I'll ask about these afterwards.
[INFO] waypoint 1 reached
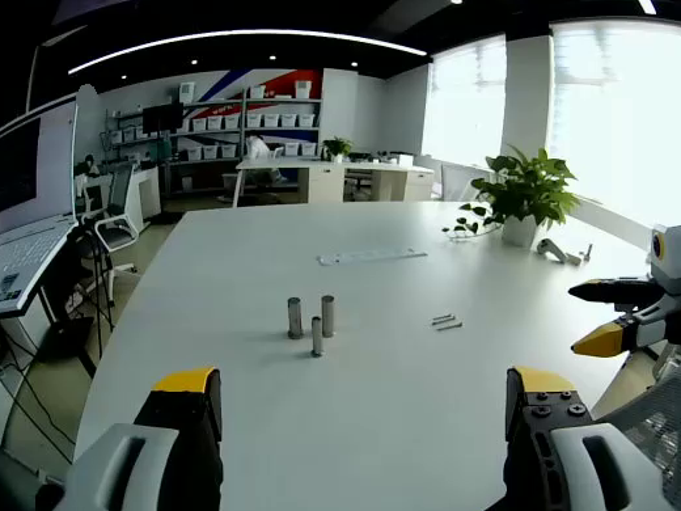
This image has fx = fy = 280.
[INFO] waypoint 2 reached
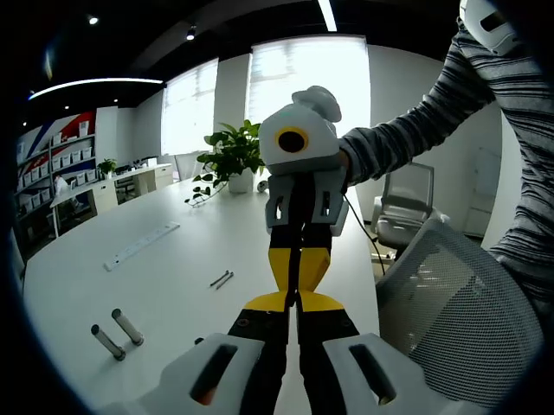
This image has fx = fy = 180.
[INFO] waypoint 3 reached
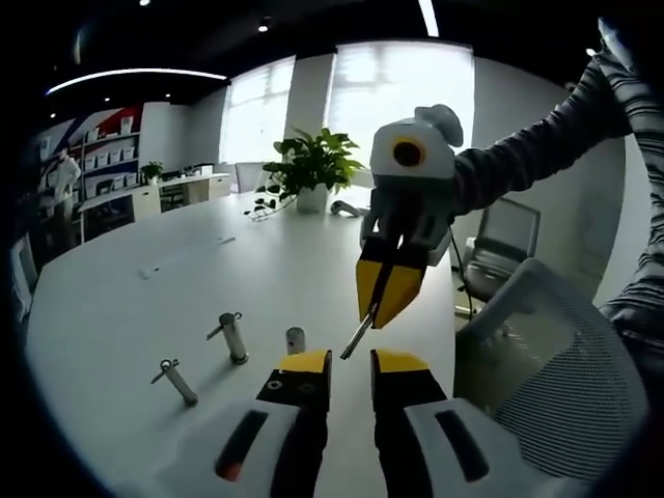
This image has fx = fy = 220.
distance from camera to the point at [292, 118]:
2578 mm.
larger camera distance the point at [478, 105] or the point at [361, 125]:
The point at [361, 125].
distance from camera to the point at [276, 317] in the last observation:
308 mm.
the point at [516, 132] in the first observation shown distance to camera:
2335 mm.
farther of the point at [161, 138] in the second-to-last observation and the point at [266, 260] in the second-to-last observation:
The point at [161, 138] in the second-to-last observation.
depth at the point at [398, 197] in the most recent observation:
196 mm.
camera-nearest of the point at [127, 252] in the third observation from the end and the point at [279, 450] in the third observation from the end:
The point at [279, 450] in the third observation from the end.
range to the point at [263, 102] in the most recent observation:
2846 mm.
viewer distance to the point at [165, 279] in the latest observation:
336 mm.
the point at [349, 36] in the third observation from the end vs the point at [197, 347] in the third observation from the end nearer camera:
The point at [197, 347] in the third observation from the end.
